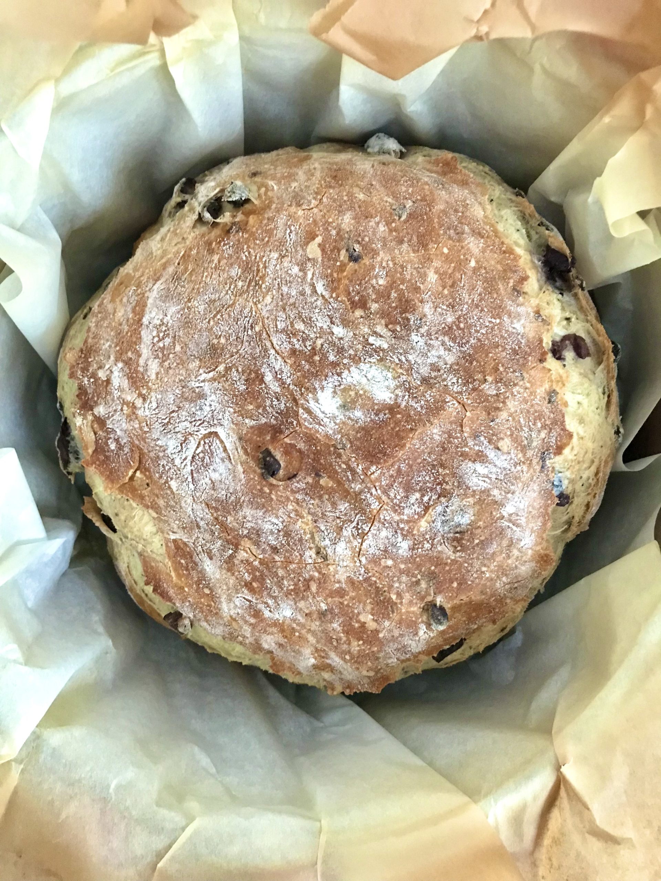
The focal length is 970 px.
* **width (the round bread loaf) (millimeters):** 206
